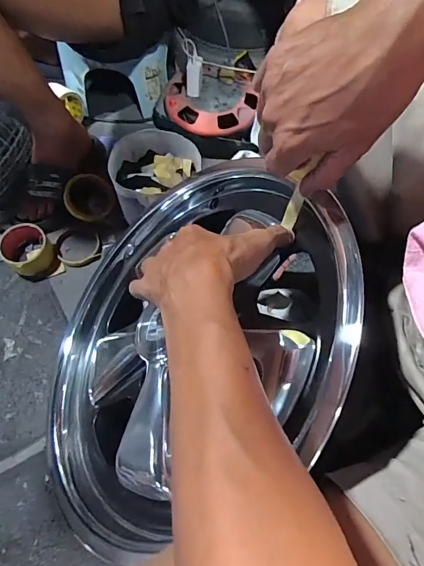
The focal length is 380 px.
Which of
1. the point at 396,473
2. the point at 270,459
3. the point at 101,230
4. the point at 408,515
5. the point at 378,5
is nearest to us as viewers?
the point at 270,459

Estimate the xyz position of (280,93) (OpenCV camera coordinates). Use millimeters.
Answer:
(46, -126, 254)

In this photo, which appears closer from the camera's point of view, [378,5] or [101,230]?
[378,5]

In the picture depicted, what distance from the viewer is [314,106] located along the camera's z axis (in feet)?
0.793

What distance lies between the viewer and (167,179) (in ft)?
2.285

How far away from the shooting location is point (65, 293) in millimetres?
692

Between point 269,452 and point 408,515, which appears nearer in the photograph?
point 269,452

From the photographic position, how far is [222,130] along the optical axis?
77.0 centimetres

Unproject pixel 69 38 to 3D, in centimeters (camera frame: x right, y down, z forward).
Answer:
(-24.2, -41.4, 64.3)

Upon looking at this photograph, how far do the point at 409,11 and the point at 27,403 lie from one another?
0.655 meters

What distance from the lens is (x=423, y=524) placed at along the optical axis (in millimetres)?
228

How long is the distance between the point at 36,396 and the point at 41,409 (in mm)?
24

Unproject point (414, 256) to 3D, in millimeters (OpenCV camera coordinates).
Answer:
(154, -20, 289)

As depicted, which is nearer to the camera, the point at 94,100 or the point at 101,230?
the point at 101,230

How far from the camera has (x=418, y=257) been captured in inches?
11.31

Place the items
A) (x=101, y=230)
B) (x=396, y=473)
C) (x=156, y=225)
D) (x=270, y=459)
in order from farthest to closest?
1. (x=101, y=230)
2. (x=156, y=225)
3. (x=396, y=473)
4. (x=270, y=459)

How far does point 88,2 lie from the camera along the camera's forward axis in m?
0.554

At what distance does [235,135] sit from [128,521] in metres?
0.689

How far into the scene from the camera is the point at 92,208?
75.2 centimetres

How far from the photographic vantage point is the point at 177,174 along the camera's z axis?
0.692 metres

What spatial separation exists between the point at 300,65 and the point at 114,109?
2.585 ft

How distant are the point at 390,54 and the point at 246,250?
0.479ft

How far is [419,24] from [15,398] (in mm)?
667
